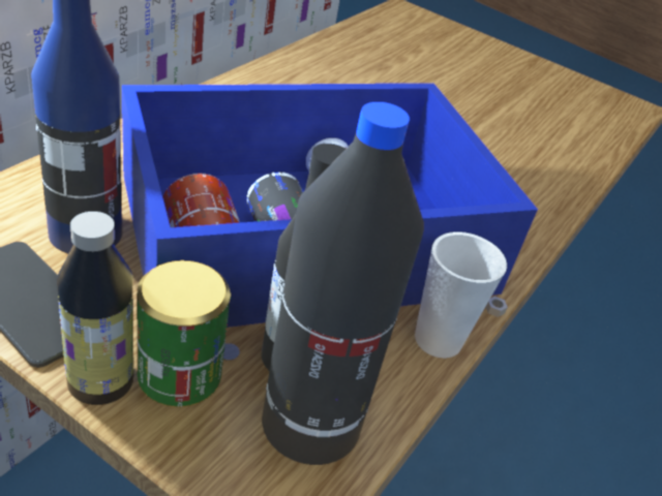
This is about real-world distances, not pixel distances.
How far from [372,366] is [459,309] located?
158mm

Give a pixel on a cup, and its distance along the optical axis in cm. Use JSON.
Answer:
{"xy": [456, 293], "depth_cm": 67.3}

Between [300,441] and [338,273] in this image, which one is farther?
[300,441]

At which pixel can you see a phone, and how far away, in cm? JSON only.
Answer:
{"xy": [29, 305], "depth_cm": 69.1}

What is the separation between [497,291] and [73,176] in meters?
0.459

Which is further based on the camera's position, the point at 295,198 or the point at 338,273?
the point at 295,198

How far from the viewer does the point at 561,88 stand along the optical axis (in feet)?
4.160

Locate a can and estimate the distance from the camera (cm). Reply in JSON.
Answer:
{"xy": [181, 333], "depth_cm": 57.8}

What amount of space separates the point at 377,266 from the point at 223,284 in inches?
6.91

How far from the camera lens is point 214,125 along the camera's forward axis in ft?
2.814

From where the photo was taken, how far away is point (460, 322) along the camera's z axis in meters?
0.699

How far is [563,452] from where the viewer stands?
5.345 ft

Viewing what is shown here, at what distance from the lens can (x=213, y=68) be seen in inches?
51.65

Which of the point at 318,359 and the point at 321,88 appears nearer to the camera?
the point at 318,359

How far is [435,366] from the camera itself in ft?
2.388

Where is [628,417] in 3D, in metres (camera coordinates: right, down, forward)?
(0.697, 0.399, 1.737)

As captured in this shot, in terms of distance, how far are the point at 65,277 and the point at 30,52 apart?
537mm

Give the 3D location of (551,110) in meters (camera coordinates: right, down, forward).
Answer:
(0.357, -0.223, 1.199)

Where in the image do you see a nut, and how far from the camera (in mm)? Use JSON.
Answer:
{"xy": [495, 306], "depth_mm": 810}

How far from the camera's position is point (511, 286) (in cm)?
84.0

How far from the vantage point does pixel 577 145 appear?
112.2cm
